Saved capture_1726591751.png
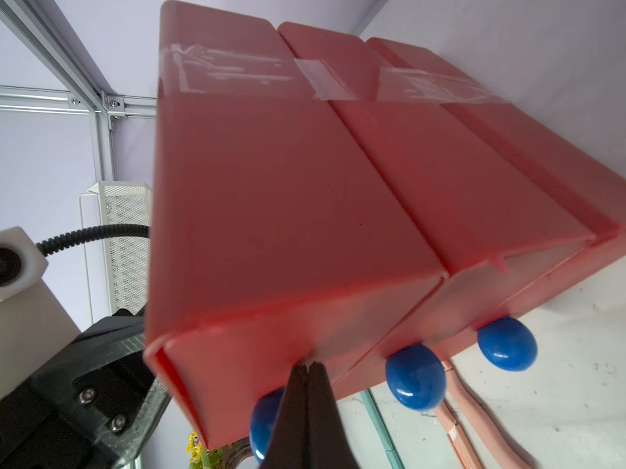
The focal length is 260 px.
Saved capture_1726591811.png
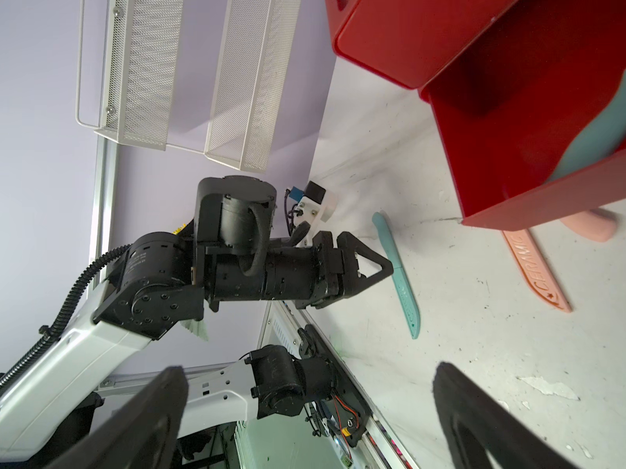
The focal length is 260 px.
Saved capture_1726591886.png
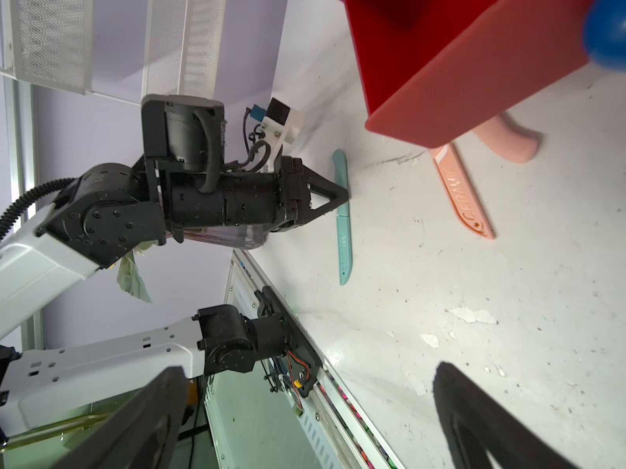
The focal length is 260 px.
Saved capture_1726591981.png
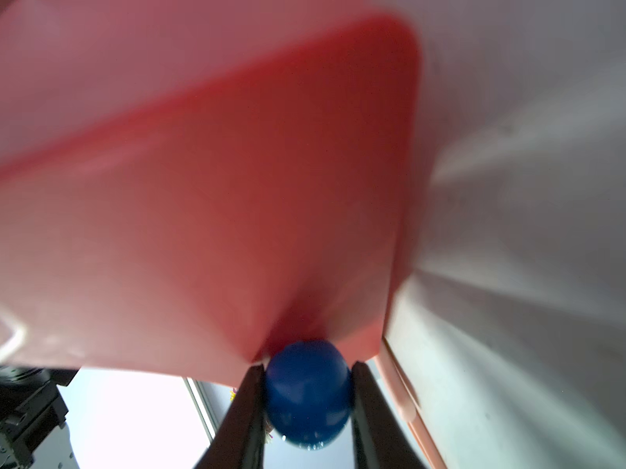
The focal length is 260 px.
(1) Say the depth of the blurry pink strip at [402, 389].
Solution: About 17.3 cm
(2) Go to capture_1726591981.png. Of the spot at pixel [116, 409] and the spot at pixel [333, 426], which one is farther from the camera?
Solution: The spot at pixel [116, 409]
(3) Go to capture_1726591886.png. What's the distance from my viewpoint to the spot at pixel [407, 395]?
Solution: About 27.2 cm
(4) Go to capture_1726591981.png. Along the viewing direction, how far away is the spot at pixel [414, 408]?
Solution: About 16.8 cm
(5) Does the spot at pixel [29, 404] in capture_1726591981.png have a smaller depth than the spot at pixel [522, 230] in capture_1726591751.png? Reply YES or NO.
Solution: NO
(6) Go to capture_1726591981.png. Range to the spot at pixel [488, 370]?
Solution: About 6.9 cm
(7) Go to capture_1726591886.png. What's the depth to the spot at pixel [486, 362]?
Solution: About 21.6 cm
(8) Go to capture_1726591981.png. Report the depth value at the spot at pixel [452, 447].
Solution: About 13.0 cm
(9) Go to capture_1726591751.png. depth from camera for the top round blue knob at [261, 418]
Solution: About 10.4 cm
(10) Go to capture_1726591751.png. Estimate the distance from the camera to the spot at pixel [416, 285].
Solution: About 7.4 cm
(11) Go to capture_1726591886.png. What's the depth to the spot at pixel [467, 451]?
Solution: About 8.1 cm
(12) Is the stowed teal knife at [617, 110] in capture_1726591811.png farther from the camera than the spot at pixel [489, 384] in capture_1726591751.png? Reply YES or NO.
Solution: NO
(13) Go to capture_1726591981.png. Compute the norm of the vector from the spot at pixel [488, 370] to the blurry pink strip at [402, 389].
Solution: About 12.1 cm
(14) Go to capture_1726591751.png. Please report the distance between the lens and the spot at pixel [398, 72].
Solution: About 16.4 cm
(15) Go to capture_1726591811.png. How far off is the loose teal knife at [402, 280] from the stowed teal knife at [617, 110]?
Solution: About 24.7 cm
